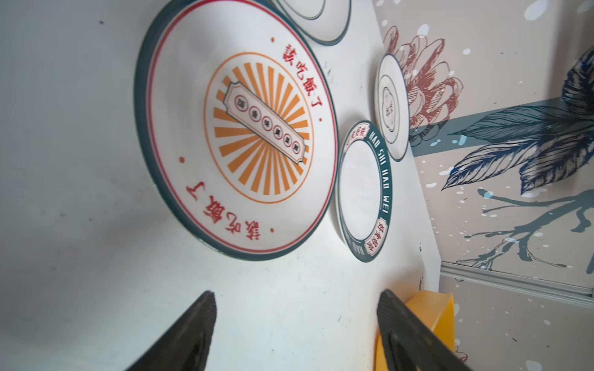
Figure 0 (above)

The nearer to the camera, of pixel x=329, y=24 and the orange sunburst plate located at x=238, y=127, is the orange sunburst plate located at x=238, y=127.
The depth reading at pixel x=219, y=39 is 0.139 m.
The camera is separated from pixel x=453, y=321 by 0.519 m.
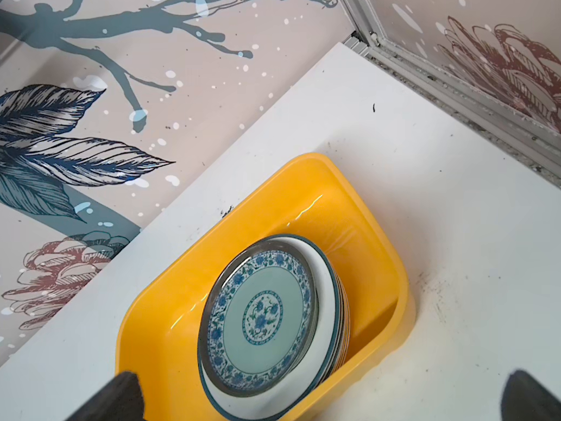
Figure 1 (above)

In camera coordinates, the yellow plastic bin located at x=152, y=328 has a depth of 0.537 m.
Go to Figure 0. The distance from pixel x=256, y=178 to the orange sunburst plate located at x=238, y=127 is 0.037 m.
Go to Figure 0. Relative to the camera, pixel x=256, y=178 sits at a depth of 0.161 m.
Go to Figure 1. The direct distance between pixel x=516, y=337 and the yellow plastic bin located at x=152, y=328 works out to 0.445 m.
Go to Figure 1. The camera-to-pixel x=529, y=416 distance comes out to 0.080 m.
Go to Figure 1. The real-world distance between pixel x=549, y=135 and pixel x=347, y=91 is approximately 0.294 m.
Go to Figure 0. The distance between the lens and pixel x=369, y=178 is 0.321 m.
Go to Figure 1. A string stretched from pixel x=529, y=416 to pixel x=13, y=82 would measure 0.690 m.
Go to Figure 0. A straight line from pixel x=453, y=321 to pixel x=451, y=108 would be 0.482 m long.
